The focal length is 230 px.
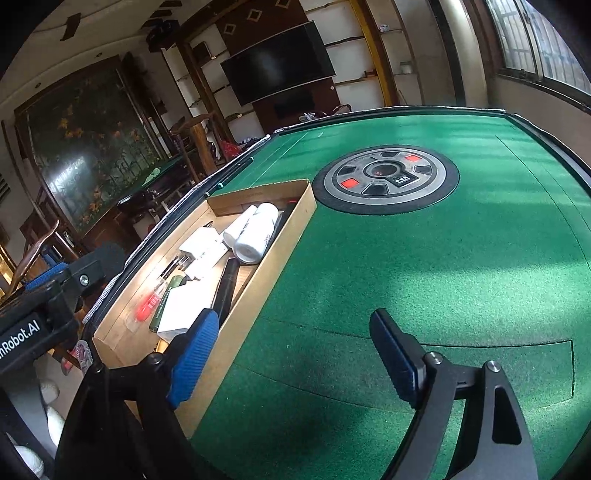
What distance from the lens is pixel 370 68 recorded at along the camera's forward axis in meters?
1.661

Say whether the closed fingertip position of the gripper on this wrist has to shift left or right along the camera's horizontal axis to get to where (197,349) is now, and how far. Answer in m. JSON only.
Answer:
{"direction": "left", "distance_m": 0.043}

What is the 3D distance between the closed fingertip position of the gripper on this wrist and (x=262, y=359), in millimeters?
66

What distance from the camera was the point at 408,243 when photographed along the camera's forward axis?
0.197 m

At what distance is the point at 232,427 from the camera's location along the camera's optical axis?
12.2 cm

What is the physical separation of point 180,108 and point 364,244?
3761mm

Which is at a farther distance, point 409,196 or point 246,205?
point 246,205

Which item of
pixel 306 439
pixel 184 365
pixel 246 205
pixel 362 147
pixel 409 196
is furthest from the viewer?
pixel 362 147

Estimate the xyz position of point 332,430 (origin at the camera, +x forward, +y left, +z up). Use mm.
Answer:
(106, -23, -113)

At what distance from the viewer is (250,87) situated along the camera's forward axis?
215.9cm

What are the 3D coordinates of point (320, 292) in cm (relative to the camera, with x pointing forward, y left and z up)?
(19.3, -2.2, -3.8)

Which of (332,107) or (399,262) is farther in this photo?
(332,107)

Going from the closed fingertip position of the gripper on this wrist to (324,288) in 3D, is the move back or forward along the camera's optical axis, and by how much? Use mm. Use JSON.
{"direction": "forward", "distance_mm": 66}

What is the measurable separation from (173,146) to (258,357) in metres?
3.812

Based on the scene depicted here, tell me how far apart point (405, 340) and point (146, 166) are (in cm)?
363.9

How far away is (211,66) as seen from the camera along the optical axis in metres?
2.101

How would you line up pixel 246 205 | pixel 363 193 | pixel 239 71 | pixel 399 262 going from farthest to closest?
pixel 239 71, pixel 246 205, pixel 363 193, pixel 399 262

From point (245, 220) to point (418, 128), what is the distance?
451 mm

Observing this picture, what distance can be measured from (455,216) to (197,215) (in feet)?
1.229

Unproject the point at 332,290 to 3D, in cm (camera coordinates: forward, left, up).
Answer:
(19.1, -3.2, -3.5)

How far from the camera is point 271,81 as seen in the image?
2026mm

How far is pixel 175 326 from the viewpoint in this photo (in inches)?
6.85

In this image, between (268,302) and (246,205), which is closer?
(268,302)

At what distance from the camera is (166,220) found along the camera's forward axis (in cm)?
46.5

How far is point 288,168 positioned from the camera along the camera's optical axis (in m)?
0.449

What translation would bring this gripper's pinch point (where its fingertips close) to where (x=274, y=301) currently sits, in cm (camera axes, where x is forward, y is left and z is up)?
(7.3, 1.9, -1.2)

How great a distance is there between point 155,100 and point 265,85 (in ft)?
6.651
